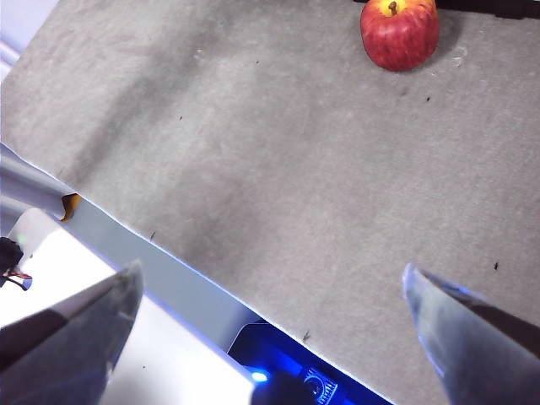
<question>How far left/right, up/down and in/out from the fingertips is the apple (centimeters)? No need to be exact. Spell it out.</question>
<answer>Eleven centimetres to the right, nine centimetres up, twenty-five centimetres forward</answer>
